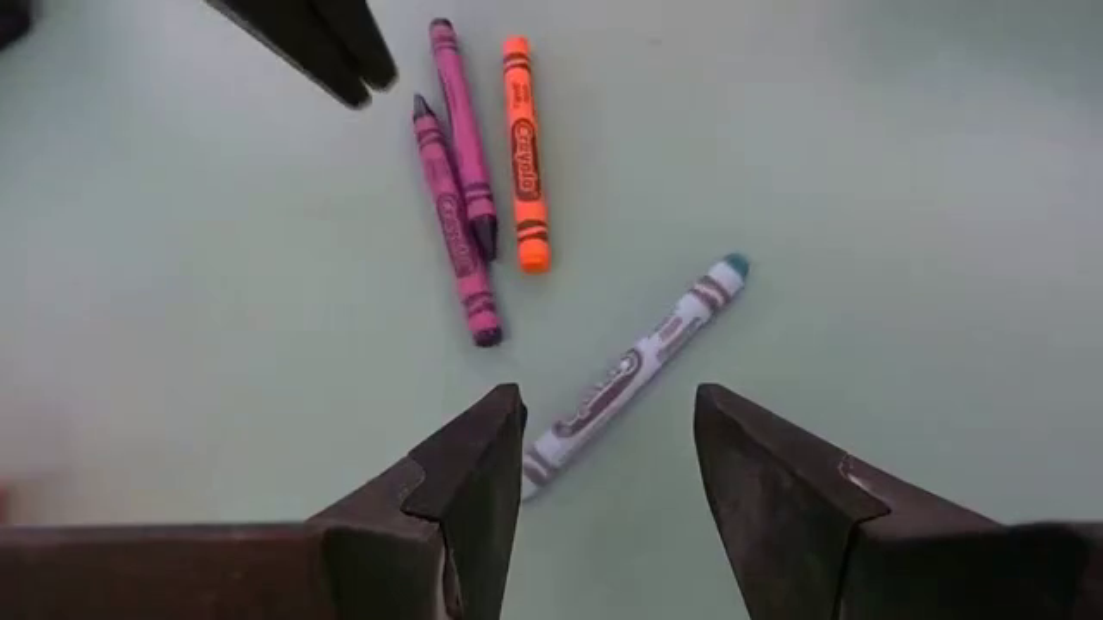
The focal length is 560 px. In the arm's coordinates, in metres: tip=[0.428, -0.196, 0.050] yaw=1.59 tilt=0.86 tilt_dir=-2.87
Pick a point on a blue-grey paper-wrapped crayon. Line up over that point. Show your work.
Blue-grey paper-wrapped crayon: at (635, 372)
Spot straight below the gripper: (634, 449)
Gap right in the image ≈ 0.002 m
Gap up in the image ≈ 0.019 m
Image right, in the arm's axes = (cos(yaw), sin(yaw)) = (cos(1.59), sin(1.59)) = (-0.019, 1.000)
Image up, in the arm's axes = (-sin(yaw), cos(yaw)) = (-1.000, -0.019)
Move = gap right × image right + gap up × image up = 0.002 × (-0.019, 1.000) + 0.019 × (-1.000, -0.019) = (-0.019, 0.002) m
Goal = tip + move = (0.428, -0.196) + (-0.019, 0.002) = (0.409, -0.194) m
Distance to move = √((-0.019)² + 0.002²) = 0.019 m
Lined up to begin with (within 0.02 m)? 0.019 < 0.02, so yes
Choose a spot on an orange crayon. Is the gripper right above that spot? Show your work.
Orange crayon: at (523, 154)
Spot straight below the gripper: (634, 449)
Gap right in the image ≈ -0.022 m
Gap up in the image ≈ 0.082 m
Image right, in the arm's axes = (cos(yaw), sin(yaw)) = (cos(1.59), sin(1.59)) = (-0.019, 1.000)
Image up, in the arm's axes = (-sin(yaw), cos(yaw)) = (-1.000, -0.019)
Move = gap right × image right + gap up × image up = -0.022 × (-0.019, 1.000) + 0.082 × (-1.000, -0.019) = (-0.082, -0.024) m
Goal = tip + move = (0.428, -0.196) + (-0.082, -0.024) = (0.346, -0.220) m
Distance to move = √((-0.082)² + (-0.024)²) = 0.085 m
Lined up (within 0.02 m)? 0.085 ≥ 0.02, so no
